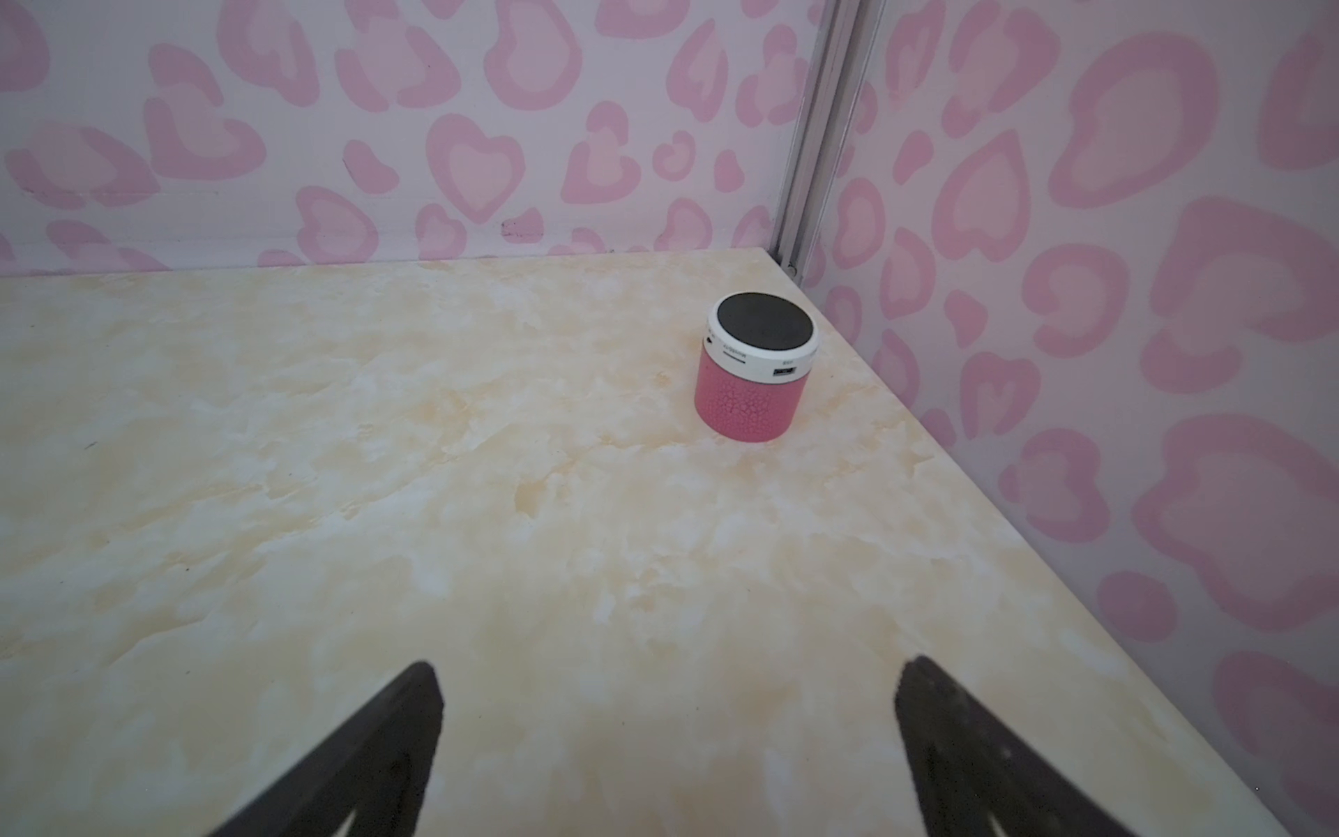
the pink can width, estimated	2.2 inches
